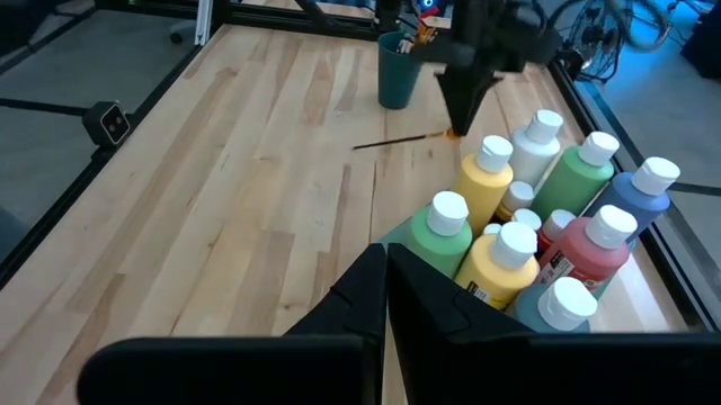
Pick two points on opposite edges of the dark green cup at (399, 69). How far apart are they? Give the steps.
Actual size ≈ 12.5 cm
Edges: (399, 32), (399, 108)
Size in the image = 108 - 32 = 76 px
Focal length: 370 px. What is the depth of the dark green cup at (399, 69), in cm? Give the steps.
Distance = focal length · actual size / size in the image = 370 · 12.5 / 76 = 60.9 cm
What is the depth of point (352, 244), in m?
0.43
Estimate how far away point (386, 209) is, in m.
0.48
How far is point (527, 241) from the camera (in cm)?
24.9
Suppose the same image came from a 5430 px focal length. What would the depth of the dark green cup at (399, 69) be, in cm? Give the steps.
Distance = focal length · actual size / size in the image = 5430 · 12.5 / 76 = 893.1 cm
